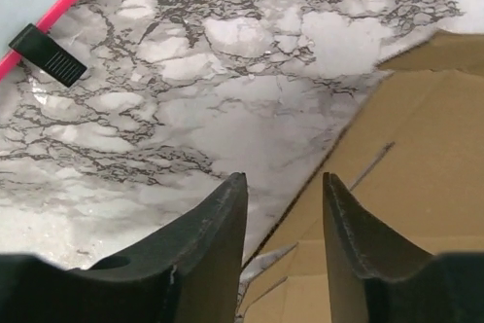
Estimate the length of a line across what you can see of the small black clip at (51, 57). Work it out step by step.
Physical size ~ 3.0 cm
Edges: (19, 34), (79, 78)
Size in pixels = sqrt((79 - 19)**2 + (78 - 34)**2) = 74 px
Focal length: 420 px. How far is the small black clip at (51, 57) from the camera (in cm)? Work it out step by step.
Depth = focal length * physical size / size in pixels = 420 * 3.0 / 74 = 17.0 cm
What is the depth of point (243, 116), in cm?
24.7
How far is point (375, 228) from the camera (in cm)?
9.3
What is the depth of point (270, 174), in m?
0.257
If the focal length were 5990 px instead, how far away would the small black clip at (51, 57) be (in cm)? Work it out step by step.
Depth = focal length * physical size / size in pixels = 5990 * 3.0 / 74 = 242.8 cm
